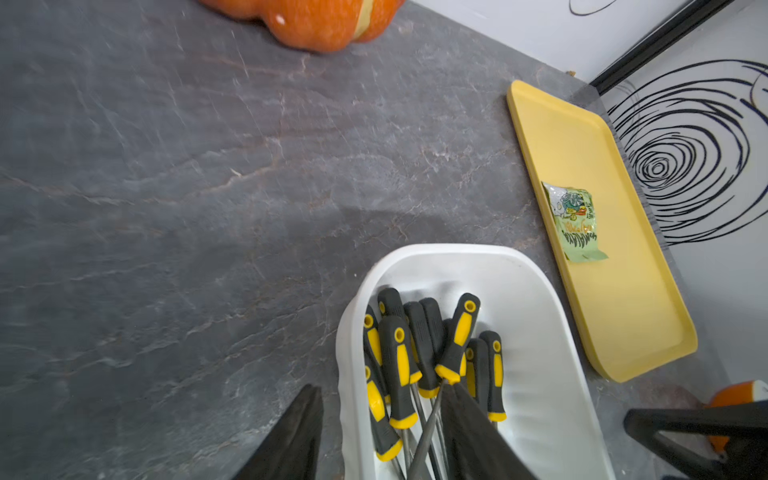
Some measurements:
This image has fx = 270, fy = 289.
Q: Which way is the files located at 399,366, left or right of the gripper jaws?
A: Going by the photo, right.
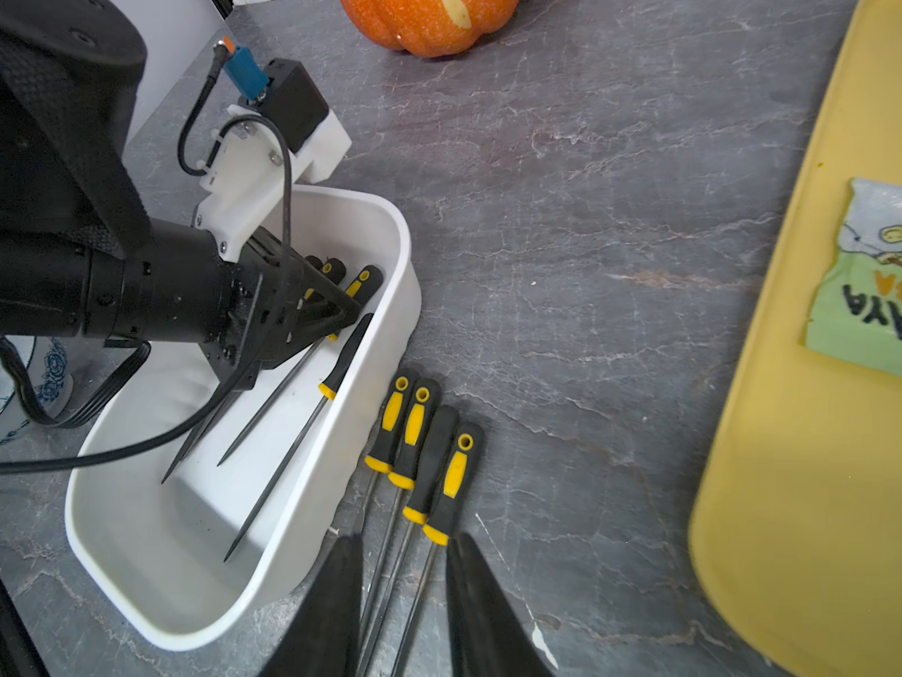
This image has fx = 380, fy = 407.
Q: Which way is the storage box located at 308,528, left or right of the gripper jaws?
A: Going by the photo, left.
